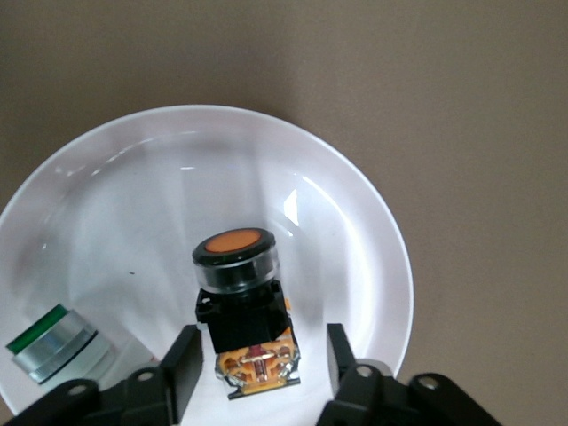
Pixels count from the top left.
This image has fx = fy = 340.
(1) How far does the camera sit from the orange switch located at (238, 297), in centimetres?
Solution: 13.3 centimeters
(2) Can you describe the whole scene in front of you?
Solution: A round, glossy white dish sits on a plain brownish surface. In it are a black push button with an orange top and a translucent orange base, and a silver and white piece with a green top. My two black gripper fingers reach in from the bottom edge of the view.
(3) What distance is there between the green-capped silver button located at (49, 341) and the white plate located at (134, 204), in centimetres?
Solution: 6.1 centimeters
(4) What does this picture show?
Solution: It shows two push-button-like parts, one orange-topped and one green-topped, in a white dish with black gripper fingers in the foreground.
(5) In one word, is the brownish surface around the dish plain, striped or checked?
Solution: Plain
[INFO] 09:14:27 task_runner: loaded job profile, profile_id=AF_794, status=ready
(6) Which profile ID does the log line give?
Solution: The log line gives the profile ID AF_794.
